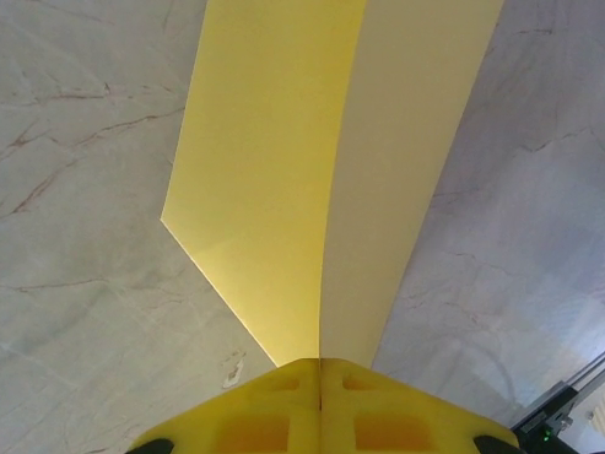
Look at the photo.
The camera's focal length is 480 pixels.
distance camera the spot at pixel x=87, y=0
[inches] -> About 3.0 inches.
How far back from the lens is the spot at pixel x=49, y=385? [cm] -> Depth: 10.6 centimetres.
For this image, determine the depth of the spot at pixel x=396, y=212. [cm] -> Around 15.7 centimetres.
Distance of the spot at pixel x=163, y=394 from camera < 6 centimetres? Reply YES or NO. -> NO.
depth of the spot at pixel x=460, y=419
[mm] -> About 68 millimetres.
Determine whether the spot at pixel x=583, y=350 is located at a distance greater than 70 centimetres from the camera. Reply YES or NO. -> NO.
